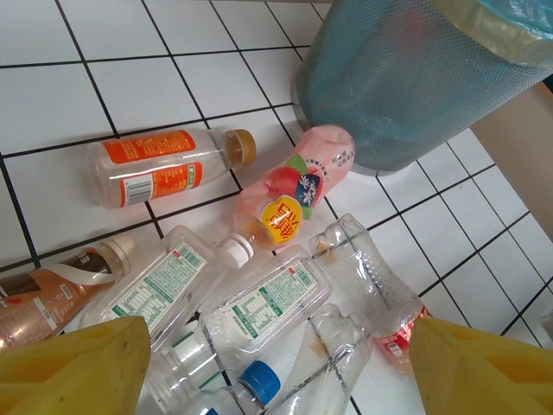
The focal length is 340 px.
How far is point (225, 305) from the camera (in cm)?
26.8
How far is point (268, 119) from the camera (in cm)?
44.2
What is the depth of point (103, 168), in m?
0.270
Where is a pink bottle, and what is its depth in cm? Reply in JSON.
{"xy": [298, 186], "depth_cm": 33.0}
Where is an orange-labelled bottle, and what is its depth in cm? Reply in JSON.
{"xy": [155, 164], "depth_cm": 28.9}
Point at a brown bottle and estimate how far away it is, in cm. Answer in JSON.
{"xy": [43, 294], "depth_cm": 22.6}
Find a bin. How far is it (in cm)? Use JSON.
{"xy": [406, 86], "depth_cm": 33.0}
